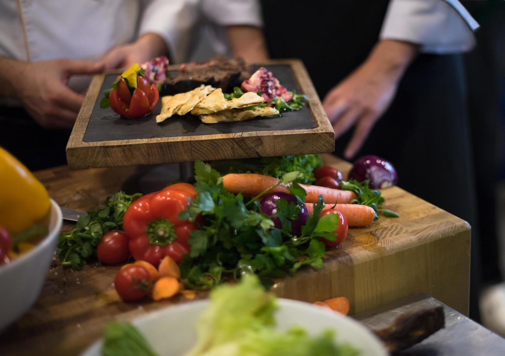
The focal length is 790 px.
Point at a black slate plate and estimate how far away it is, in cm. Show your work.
Pixel: (188, 123)
Edges: (87, 127), (307, 111)
Span in pixels = sqrt((307 - 87)^2 + (127 - 111)^2) = 221 px
Actual span: about 27.2 cm
Depth = focal length * actual span / span in pixels = 790 * 27.2 / 221 = 97.2 cm
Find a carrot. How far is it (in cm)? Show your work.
Pixel: (267, 182)
Edges: (222, 180), (355, 198)
Span in pixels = sqrt((355 - 222)^2 + (198 - 180)^2) = 134 px
Actual span: about 15.5 cm
Depth = focal length * actual span / span in pixels = 790 * 15.5 / 134 = 91.4 cm
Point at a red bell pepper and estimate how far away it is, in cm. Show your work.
Pixel: (160, 224)
Edges: (143, 259), (179, 183)
Span in pixels = sqrt((179 - 143)^2 + (259 - 183)^2) = 84 px
Actual span: about 9.3 cm
Depth = focal length * actual span / span in pixels = 790 * 9.3 / 84 = 87.5 cm
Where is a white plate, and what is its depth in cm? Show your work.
Pixel: (290, 314)
Edges: (83, 354), (363, 326)
Span in pixels = sqrt((363 - 83)^2 + (354 - 326)^2) = 281 px
Actual span: about 24.9 cm
Depth = focal length * actual span / span in pixels = 790 * 24.9 / 281 = 70.0 cm
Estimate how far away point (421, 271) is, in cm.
92.2
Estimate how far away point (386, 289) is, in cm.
90.4
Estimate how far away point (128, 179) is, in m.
1.163
